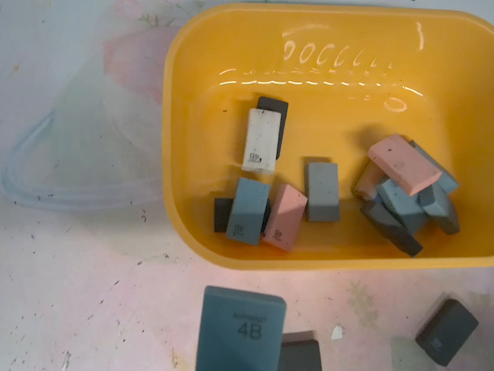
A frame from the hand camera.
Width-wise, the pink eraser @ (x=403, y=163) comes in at 2.7 cm.
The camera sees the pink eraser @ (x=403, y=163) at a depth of 21.3 cm.
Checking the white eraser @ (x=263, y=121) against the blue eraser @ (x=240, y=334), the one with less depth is the blue eraser.
